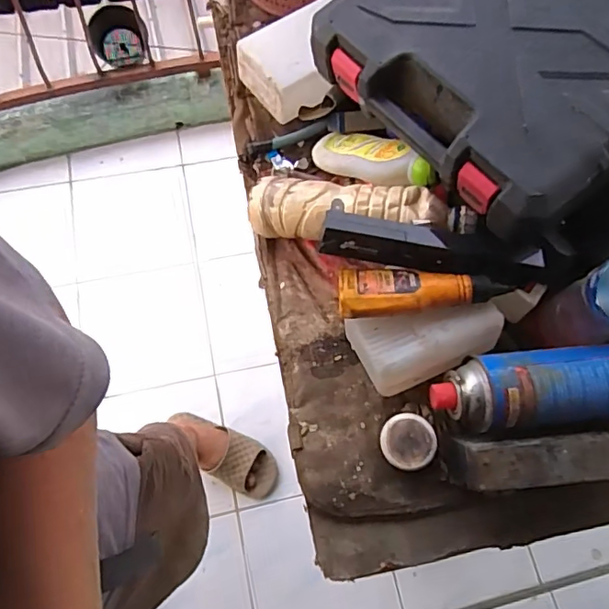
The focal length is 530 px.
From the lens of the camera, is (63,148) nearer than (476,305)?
No

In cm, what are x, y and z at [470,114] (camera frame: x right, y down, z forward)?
(15.0, -17.2, 46.8)

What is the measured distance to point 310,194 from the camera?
522 mm

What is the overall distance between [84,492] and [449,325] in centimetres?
32.1

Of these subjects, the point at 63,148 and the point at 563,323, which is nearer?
the point at 563,323

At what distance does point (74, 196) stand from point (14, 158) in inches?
7.22

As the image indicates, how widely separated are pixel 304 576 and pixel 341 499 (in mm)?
762

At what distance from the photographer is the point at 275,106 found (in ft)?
1.969

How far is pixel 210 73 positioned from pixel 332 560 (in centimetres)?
128.2

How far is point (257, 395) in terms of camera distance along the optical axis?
1.245m

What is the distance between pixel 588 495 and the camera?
49.9cm

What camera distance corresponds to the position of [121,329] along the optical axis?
1299 mm

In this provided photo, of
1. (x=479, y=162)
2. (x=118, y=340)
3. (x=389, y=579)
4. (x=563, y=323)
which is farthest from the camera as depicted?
(x=118, y=340)

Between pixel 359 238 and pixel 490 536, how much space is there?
29.7 centimetres

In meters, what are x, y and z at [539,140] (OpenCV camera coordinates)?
(0.200, -0.139, 0.442)

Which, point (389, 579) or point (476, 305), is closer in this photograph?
point (476, 305)

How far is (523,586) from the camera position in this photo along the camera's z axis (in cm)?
113.1

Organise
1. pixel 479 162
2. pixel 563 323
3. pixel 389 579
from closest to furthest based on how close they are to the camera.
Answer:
pixel 479 162 → pixel 563 323 → pixel 389 579

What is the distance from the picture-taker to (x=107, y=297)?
1.322 m

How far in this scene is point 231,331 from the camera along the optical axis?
130.4 centimetres

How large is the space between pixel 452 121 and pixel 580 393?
0.270m

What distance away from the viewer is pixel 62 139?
1.397m

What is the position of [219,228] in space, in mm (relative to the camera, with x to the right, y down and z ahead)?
(-229, -206, 1406)
